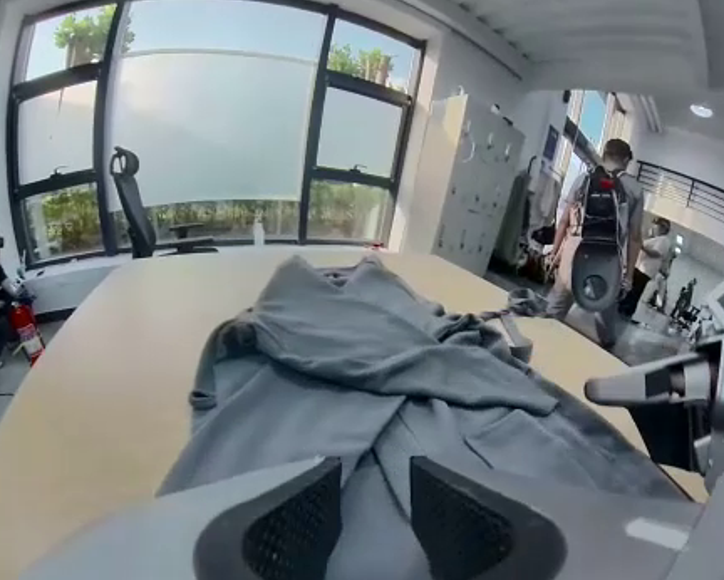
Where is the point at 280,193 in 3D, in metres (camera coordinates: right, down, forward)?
(-0.691, -0.840, 2.117)

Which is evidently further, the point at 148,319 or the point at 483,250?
the point at 483,250

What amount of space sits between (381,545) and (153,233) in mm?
1844

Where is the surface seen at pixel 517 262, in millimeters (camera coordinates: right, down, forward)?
(1906, -396, 2863)

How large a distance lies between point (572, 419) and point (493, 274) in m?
2.927

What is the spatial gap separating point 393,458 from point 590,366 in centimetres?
44.6

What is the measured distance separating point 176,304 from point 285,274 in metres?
0.187

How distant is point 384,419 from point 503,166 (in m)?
2.562

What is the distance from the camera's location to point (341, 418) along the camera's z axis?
0.644 ft

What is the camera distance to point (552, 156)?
9.455ft

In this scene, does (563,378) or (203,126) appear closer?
(563,378)

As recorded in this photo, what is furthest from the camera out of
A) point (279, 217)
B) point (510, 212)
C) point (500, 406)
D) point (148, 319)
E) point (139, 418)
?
point (510, 212)

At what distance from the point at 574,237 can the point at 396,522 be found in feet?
6.379

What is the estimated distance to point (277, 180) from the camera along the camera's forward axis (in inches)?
81.17

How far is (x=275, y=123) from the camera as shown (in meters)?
1.866

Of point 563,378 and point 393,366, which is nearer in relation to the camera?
point 393,366

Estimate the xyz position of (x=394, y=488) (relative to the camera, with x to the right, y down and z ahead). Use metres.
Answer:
(0.022, 0.135, 0.139)

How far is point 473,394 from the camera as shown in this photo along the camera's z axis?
23.0cm

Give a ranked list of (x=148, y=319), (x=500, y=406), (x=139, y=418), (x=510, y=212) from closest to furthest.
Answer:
(x=139, y=418) < (x=500, y=406) < (x=148, y=319) < (x=510, y=212)

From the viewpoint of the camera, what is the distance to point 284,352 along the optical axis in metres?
0.262

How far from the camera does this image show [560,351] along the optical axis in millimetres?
390

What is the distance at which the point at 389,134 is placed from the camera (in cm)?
227.8

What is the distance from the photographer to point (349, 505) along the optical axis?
12.7 cm
